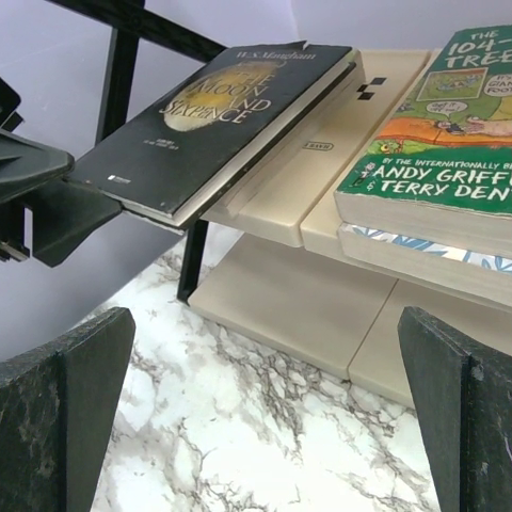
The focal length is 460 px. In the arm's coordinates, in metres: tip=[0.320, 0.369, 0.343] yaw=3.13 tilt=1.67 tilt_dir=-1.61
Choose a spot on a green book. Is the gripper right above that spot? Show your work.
Green book: pixel (485, 173)
Spot straight below the gripper: (296, 387)
Error right in the image ≈ 0.102 m
Error up in the image ≈ 0.099 m
Image right, in the arm's axes = (cos(yaw), sin(yaw)) = (cos(3.13), sin(3.13)) = (-1.000, 0.012)
Image up, in the arm's axes = (-sin(yaw), cos(yaw)) = (-0.012, -1.000)
Move = error right × image right + error up × image up = 0.102 × (-1.000, 0.012) + 0.099 × (-0.012, -1.000) = (-0.103, -0.098) m
New position = tip + move = (0.320, 0.369) + (-0.103, -0.098) = (0.217, 0.271) m
Distance to move = √((-0.103)² + (-0.098)²) = 0.142 m
Lined up (within 0.02 m)? 0.142 ≥ 0.02, so no
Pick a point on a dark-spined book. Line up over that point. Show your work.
Dark-spined book: pixel (175, 157)
Spot straight below the gripper: (296, 387)
Error right in the image ≈ -0.082 m
Error up in the image ≈ 0.197 m
Image right, in the arm's axes = (cos(yaw), sin(yaw)) = (cos(3.13), sin(3.13)) = (-1.000, 0.012)
Image up, in the arm's axes = (-sin(yaw), cos(yaw)) = (-0.012, -1.000)
Move = error right × image right + error up × image up = -0.082 × (-1.000, 0.012) + 0.197 × (-0.012, -1.000) = (0.080, -0.198) m
New position = tip + move = (0.320, 0.369) + (0.080, -0.198) = (0.400, 0.171) m
Distance to move = √(0.080² + (-0.198)²) = 0.214 m
Lined up already (within 0.02 m)? 0.214 ≥ 0.02, so no
